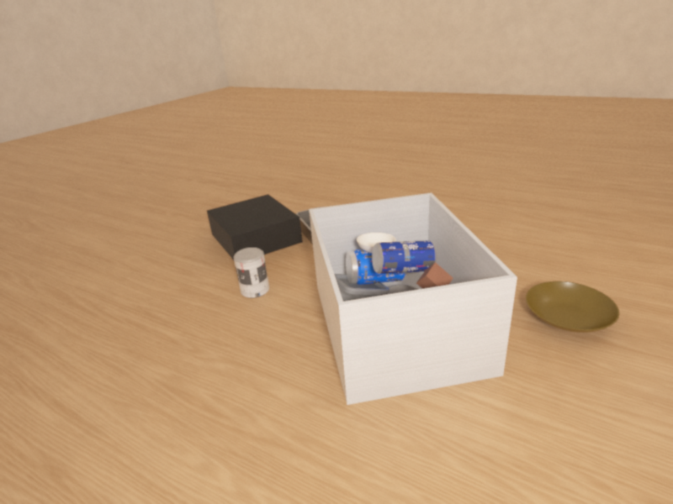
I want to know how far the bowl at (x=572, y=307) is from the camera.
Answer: 101.2 centimetres.
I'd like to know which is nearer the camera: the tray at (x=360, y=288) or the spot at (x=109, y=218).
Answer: The tray at (x=360, y=288).
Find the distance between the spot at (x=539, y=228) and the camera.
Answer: 136.2 centimetres.
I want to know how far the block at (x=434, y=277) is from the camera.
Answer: 88.9 centimetres.
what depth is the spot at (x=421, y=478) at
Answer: 68.1 centimetres.
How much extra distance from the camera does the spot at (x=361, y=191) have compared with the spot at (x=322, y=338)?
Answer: 75.0 centimetres.
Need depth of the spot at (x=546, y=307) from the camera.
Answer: 101.6 centimetres.
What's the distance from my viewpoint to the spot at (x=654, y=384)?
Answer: 80.8 centimetres.
